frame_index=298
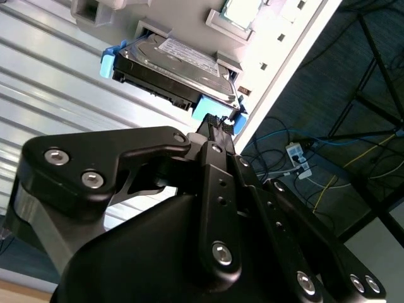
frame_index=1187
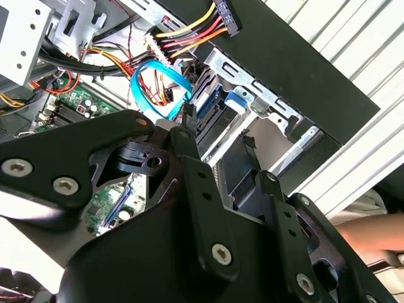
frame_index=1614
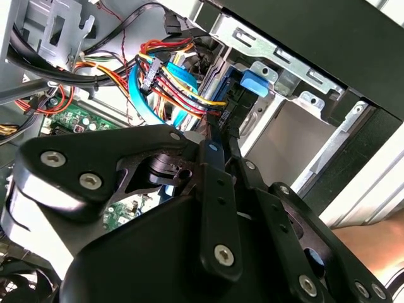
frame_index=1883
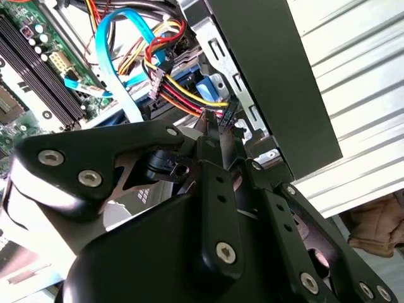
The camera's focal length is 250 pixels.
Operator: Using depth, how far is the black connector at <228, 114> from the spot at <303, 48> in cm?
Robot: That's roughly 5.6 cm.
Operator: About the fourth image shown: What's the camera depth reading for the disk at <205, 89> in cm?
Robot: I'd estimate 15.7 cm.
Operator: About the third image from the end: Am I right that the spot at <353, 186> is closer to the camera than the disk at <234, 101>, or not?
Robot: No.
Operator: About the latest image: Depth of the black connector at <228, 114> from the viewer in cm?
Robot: Around 16.0 cm.
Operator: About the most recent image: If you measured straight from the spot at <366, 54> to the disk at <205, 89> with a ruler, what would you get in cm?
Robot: I'd say 26.0 cm.
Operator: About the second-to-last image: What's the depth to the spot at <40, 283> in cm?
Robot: It's roughly 32.3 cm from the lens.
